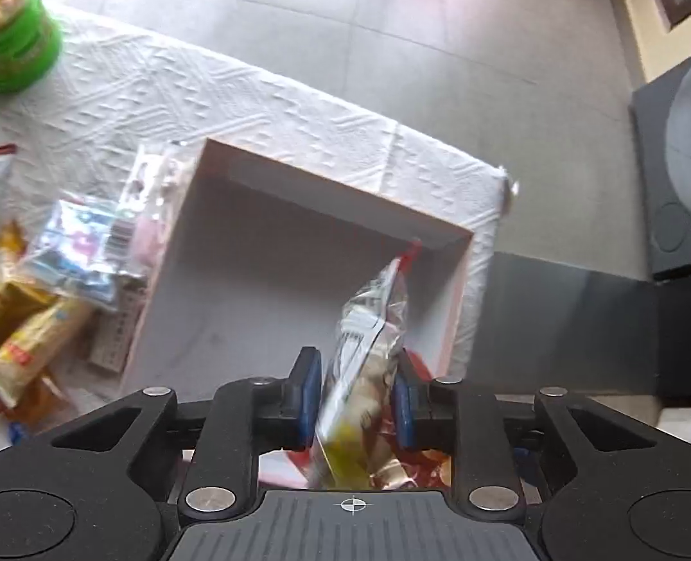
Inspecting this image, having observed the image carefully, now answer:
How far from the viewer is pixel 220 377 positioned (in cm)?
32.6

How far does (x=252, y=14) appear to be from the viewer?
0.971m

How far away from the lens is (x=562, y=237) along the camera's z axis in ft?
3.577

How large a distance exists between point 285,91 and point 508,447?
356 millimetres

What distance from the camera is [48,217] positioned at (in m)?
0.309

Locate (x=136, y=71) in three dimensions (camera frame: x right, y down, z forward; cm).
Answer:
(-17.2, -16.7, 33.9)

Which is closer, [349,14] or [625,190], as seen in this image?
[349,14]

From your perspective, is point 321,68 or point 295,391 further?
point 321,68

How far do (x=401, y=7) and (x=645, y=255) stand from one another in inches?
37.55

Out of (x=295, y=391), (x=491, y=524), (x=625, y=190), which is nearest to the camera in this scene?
(x=491, y=524)

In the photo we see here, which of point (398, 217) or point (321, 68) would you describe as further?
point (321, 68)

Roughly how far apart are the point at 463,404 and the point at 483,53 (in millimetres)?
1253

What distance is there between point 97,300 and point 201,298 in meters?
0.075

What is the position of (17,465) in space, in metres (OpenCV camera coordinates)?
(-0.053, 0.031, 0.061)

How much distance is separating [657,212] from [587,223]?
0.247m

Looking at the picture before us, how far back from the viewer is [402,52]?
105.8cm

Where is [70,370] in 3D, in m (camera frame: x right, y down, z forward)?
(-0.194, 0.067, 0.297)

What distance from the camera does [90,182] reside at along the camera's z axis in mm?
320

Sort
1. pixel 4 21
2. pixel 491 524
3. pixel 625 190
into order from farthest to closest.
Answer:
pixel 625 190
pixel 4 21
pixel 491 524

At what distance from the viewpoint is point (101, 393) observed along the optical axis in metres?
0.302

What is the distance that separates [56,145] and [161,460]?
1.092ft

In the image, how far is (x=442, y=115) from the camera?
3.463 ft

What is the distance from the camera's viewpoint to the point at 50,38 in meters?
0.304
